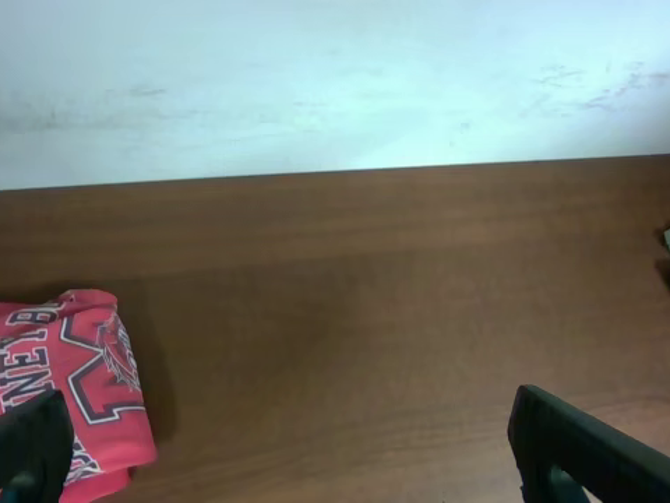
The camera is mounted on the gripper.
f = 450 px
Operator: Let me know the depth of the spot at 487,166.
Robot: It's 806 mm away.
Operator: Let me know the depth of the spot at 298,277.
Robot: It's 625 mm away.
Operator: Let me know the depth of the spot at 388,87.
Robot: It's 590 mm away.
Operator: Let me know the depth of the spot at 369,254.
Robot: It's 669 mm away.
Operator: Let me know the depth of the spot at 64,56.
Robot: It's 440 mm away.
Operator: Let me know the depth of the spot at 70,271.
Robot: It's 554 mm away.
